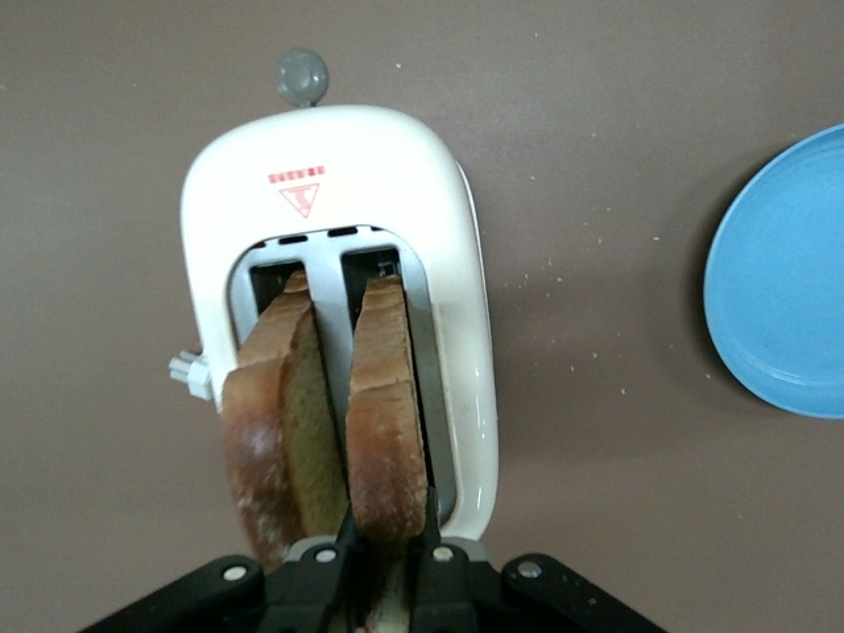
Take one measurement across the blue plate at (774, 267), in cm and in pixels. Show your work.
Real span ~ 16.7 cm
Opposite edges: (774, 160), (774, 404)
Span in pixels = 404 - 160 = 244 px
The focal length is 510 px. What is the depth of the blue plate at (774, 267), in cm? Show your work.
Depth = focal length * real span / span in pixels = 510 * 16.7 / 244 = 34.9 cm
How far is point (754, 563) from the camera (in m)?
0.410
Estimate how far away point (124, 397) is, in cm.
41.7
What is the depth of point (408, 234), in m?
0.213
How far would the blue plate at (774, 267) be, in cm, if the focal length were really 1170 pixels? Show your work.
Depth = focal length * real span / span in pixels = 1170 * 16.7 / 244 = 80.1 cm
